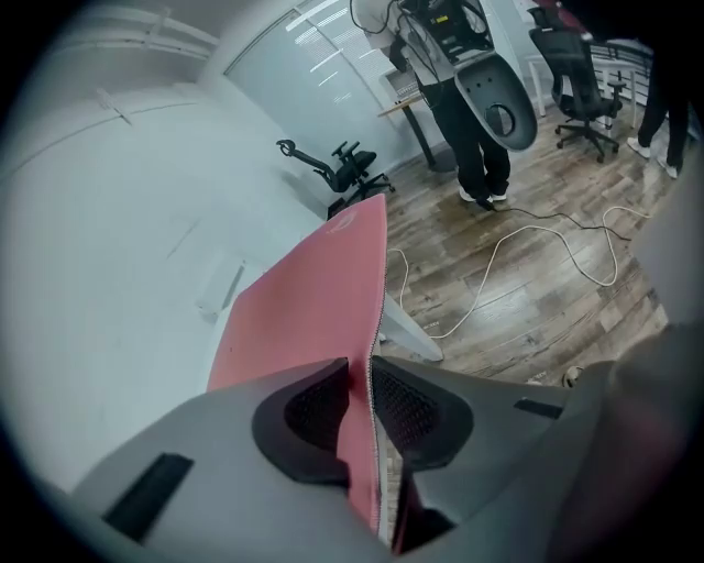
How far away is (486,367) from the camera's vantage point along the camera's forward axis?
53.8cm

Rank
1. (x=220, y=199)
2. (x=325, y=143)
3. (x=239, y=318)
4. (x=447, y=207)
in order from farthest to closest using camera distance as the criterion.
(x=325, y=143) → (x=447, y=207) → (x=220, y=199) → (x=239, y=318)

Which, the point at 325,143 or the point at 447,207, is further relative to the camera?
the point at 325,143

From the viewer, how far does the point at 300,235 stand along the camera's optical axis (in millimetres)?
1419

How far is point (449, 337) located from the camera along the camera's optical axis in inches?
27.37

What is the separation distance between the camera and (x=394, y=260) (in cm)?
114.6

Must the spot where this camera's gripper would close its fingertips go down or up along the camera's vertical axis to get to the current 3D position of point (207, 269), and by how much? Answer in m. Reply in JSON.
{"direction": "up", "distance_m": 0.098}

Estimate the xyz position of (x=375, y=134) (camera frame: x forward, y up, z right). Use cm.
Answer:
(159.2, 172.1, 26.0)

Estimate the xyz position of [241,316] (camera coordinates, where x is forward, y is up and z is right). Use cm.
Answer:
(27.5, -7.0, -21.2)

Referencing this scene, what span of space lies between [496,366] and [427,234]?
88.0cm

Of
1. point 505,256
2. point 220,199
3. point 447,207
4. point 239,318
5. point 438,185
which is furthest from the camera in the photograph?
point 438,185

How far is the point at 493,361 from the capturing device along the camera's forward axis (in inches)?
20.98

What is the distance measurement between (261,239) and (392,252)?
36.48 inches

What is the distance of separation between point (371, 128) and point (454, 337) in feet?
7.316

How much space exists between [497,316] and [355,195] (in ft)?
6.323

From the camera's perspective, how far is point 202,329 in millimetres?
530

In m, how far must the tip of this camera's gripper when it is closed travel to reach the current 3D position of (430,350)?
0.553

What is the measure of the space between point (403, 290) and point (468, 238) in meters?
0.514

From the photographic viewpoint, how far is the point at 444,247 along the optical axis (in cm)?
94.0

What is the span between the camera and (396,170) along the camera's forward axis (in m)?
1.831

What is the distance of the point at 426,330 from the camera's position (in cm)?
77.9

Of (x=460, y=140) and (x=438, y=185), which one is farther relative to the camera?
(x=438, y=185)

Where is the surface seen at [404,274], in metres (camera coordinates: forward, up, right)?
(1.035, 0.032, 0.324)

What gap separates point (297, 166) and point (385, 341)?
2154 mm

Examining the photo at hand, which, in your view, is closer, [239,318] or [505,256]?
[239,318]

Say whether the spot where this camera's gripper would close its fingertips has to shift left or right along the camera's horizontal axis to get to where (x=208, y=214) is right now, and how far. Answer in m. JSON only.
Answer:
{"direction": "left", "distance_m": 0.827}

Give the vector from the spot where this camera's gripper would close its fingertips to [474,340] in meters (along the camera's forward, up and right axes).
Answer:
(0.511, -0.220, 0.532)
